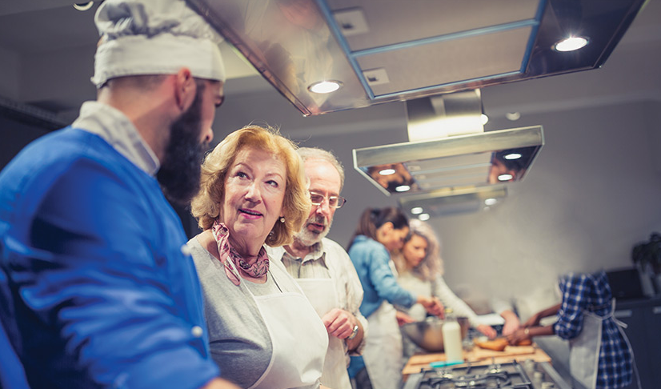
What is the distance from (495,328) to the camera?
3442mm

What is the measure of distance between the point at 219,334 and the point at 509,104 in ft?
13.2

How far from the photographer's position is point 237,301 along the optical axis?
1075 mm

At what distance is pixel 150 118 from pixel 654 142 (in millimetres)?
5167

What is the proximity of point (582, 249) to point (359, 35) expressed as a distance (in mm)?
4468

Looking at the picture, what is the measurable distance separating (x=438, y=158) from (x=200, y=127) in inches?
44.5

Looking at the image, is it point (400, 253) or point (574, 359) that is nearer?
point (574, 359)

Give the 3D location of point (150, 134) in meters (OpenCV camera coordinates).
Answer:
(-0.25, -0.08, 0.73)

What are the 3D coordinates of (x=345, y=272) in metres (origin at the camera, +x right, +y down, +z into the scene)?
(0.05, 0.27, 1.85)

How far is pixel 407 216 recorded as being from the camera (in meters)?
4.90

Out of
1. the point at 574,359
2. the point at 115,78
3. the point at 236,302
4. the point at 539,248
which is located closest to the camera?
the point at 115,78

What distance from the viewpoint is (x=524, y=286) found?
470cm

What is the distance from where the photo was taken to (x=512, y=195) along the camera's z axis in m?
4.90

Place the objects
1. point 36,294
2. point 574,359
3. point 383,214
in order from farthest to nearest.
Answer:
point 383,214, point 574,359, point 36,294

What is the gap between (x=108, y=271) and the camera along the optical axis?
0.59m

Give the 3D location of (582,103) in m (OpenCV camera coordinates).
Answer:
(2.31, -0.83, 4.86)

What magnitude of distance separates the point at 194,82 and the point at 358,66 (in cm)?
47

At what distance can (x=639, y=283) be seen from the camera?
4.47 meters

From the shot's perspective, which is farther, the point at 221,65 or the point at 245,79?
the point at 245,79

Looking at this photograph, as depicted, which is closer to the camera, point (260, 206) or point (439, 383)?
point (260, 206)

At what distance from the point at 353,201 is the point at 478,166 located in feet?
9.36

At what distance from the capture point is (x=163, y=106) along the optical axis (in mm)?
732

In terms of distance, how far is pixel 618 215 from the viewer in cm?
478
